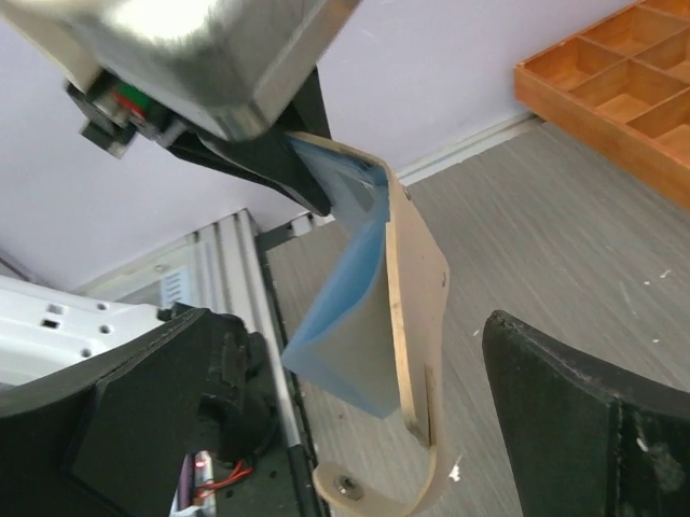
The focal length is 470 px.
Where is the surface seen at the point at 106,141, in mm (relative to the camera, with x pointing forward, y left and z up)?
(177, 90, 44)

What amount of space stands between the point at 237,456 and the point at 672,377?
1.120ft

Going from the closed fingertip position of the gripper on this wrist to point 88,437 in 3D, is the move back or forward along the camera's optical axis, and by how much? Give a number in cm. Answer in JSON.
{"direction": "back", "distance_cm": 6.7}

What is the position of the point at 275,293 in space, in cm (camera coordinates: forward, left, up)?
(53.5, 7.9, -4.0)

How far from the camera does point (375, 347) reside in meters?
0.141

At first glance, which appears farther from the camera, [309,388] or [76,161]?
[76,161]

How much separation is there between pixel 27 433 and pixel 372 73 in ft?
1.807

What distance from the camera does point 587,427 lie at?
8.2 cm

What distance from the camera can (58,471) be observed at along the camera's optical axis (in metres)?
0.074

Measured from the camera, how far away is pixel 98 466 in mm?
85

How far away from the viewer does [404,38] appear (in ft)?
1.753

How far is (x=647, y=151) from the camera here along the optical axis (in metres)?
0.425

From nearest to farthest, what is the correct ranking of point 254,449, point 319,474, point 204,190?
point 319,474
point 254,449
point 204,190

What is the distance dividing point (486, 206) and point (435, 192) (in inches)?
2.62

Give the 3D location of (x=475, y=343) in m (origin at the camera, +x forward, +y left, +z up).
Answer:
(0.404, -0.115, -0.074)

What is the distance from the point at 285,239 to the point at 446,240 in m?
0.210

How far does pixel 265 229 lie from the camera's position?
0.659m

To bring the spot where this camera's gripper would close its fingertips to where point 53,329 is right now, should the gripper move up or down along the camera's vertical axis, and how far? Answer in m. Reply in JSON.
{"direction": "down", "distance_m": 0.023}

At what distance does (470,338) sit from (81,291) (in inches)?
20.62

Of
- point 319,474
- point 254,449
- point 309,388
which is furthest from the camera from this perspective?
point 309,388

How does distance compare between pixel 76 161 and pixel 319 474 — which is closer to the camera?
pixel 319 474

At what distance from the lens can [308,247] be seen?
21.71 inches

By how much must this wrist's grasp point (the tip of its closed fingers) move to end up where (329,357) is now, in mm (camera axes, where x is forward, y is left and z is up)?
(-12, 4, -9)

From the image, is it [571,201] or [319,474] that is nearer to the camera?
[319,474]

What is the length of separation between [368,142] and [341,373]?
1.667 feet

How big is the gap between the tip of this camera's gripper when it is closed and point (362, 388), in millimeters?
23

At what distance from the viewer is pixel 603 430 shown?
0.253 feet
